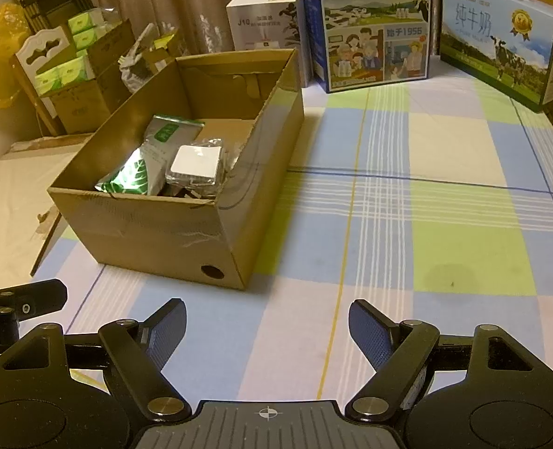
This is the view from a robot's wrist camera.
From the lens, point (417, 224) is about 0.384 m away.
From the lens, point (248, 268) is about 0.359 m away.
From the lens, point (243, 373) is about 0.295 m away.
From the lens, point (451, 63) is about 0.642 m away.
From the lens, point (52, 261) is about 0.417 m away.
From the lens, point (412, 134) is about 0.500 m away.
